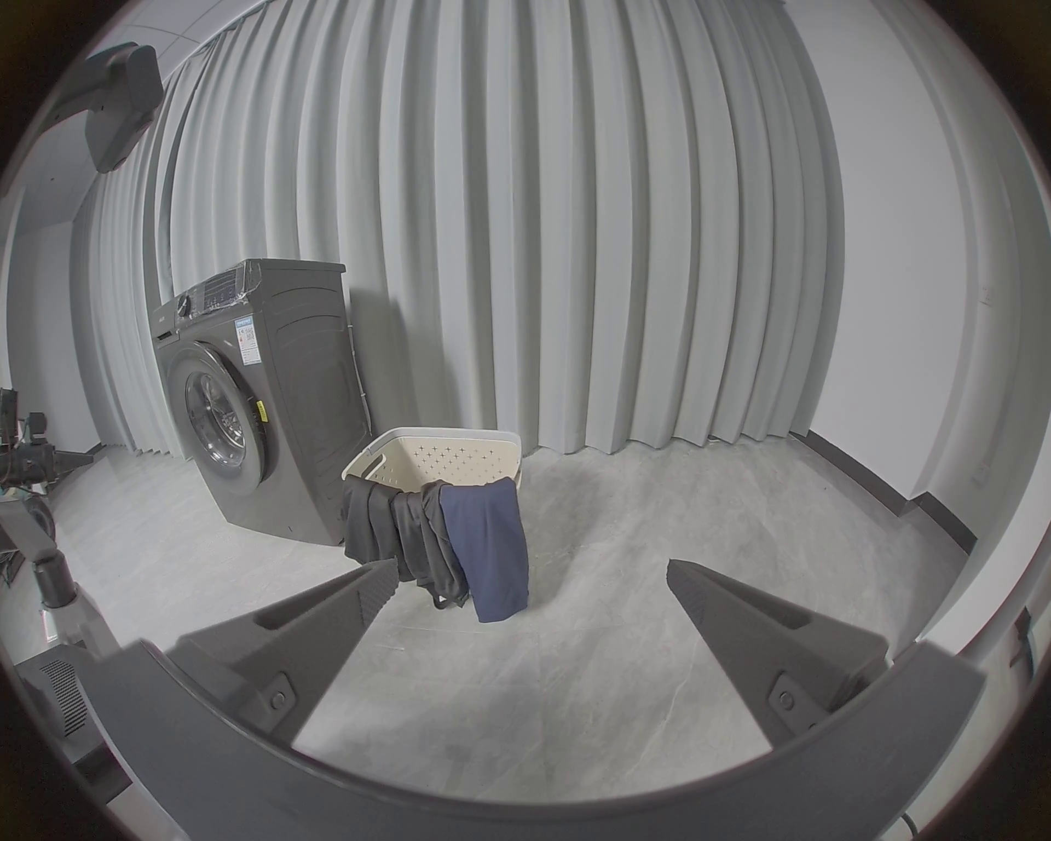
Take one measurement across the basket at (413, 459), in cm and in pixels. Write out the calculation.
Actual size ≈ 40.7 cm
Opposite edges: (353, 459), (520, 459)
Size in pixels = 520 - 353 = 167 px
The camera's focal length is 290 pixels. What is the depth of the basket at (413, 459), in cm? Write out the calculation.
Distance = focal length · actual size / size in pixels = 290 · 40.7 / 167 = 70.7 cm
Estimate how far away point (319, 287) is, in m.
0.671
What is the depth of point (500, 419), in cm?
122.2
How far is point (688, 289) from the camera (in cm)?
94.1
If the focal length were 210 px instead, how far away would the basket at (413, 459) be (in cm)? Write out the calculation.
Distance = focal length · actual size / size in pixels = 210 · 40.7 / 167 = 51.2 cm
